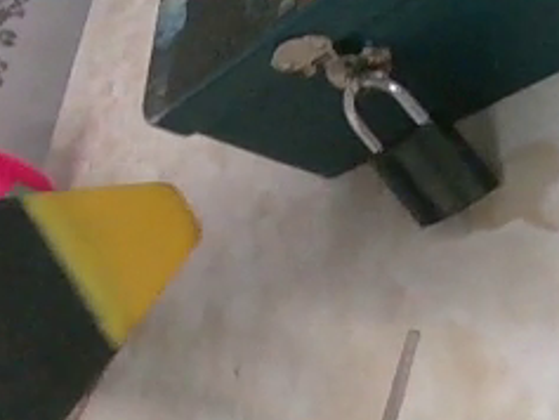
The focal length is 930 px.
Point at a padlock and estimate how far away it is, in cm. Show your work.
Position in the image: (428, 168)
Opposite edges: (355, 77), (466, 209)
Apparent size = √((466 - 355)² + (209 - 77)²) = 172 px
Physical size ≈ 5.1 cm
Distance = focal length · physical size / apparent size = 930 · 5.1 / 172 = 27.6 cm
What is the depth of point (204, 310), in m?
0.42
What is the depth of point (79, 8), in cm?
78.6
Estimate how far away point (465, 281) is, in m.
0.28
